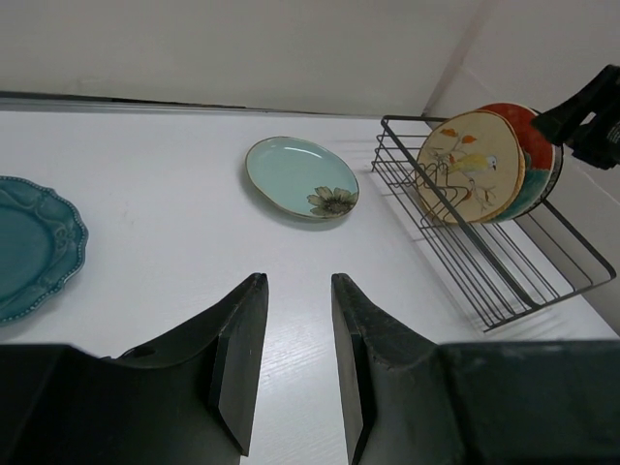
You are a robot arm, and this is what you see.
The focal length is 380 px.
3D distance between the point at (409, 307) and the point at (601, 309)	46.7 cm.
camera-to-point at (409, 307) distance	55.3 cm.
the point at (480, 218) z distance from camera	63.4 cm.
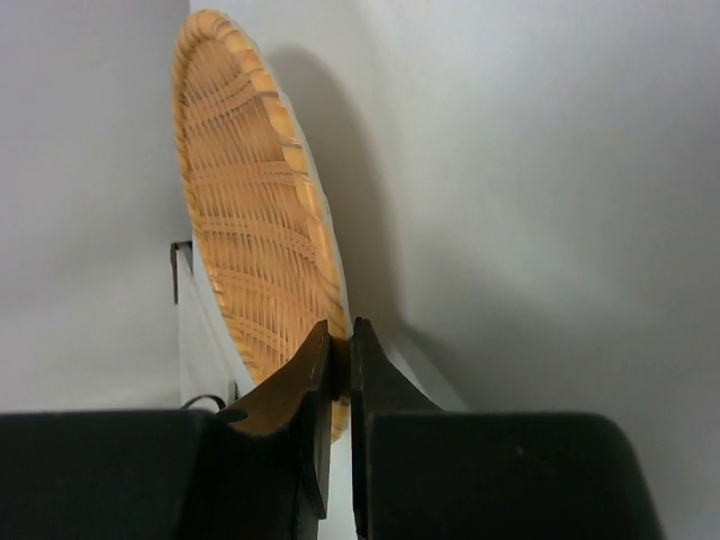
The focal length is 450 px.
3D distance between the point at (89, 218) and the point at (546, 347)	45.0 cm.
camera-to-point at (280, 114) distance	13.2 cm.
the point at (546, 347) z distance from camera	9.8 cm.
